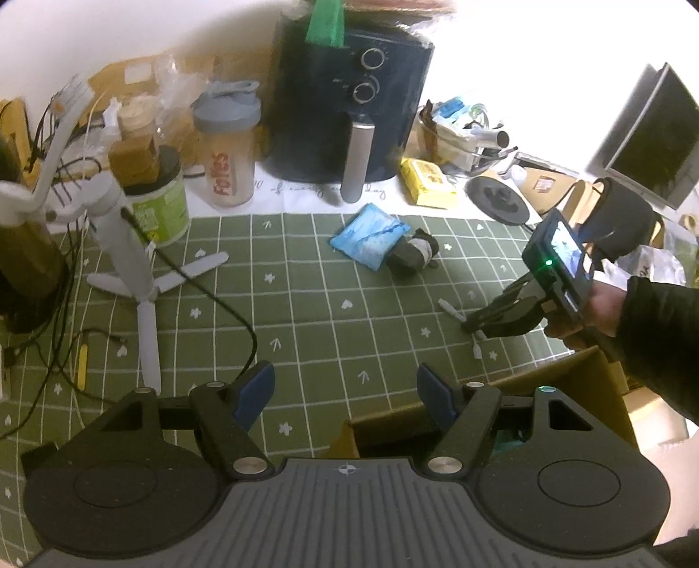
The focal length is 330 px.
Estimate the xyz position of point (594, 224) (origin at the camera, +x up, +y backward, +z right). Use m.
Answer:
(0.149, -0.634, 0.599)

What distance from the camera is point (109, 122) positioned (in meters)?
0.467

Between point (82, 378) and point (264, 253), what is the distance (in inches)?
11.86

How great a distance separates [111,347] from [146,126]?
10.61 inches

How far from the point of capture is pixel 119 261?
269 millimetres

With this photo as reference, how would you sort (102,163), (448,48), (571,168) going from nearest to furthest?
(102,163) < (448,48) < (571,168)

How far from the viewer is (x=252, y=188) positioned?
0.483m

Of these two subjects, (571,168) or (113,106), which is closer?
(113,106)

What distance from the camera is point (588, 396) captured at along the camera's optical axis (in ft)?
0.830

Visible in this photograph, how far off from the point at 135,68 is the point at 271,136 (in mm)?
482

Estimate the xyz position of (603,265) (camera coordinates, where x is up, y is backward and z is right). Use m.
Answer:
(0.049, -0.613, 0.606)

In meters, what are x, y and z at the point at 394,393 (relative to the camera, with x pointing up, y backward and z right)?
(-0.126, -0.365, 0.052)

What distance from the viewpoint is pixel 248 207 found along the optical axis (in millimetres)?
495

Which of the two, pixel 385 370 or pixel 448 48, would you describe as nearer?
pixel 385 370

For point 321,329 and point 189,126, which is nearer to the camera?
point 321,329

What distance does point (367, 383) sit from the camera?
36.6cm

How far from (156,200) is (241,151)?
13.0 cm

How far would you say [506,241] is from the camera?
578 millimetres

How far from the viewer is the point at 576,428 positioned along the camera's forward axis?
2.71 inches

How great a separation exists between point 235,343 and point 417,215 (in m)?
0.373

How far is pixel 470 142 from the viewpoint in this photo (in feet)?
1.740

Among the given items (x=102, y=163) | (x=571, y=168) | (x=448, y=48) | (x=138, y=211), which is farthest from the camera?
(x=571, y=168)

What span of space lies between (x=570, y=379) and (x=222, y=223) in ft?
1.638
